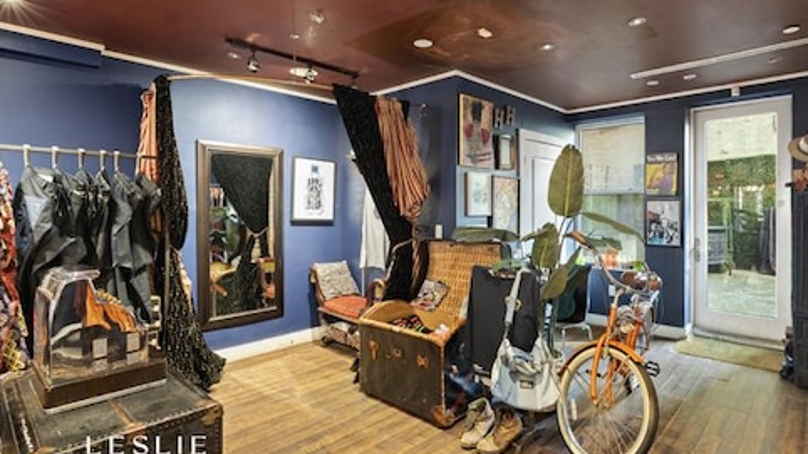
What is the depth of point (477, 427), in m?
2.615
